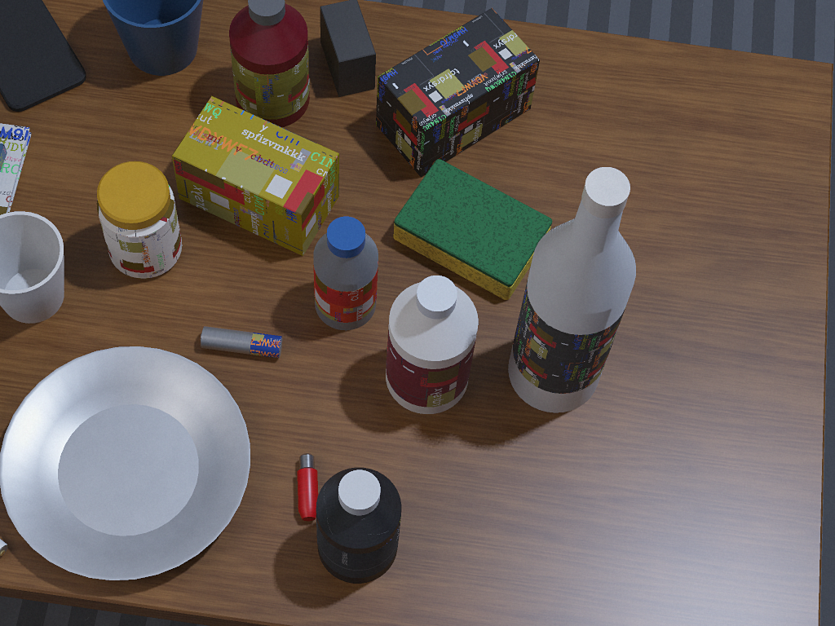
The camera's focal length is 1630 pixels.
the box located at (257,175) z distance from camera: 4.4 ft
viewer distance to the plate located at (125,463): 4.2 ft
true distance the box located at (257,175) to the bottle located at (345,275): 0.4 ft
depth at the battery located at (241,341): 4.4 ft
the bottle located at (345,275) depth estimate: 4.2 ft
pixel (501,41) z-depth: 4.6 ft
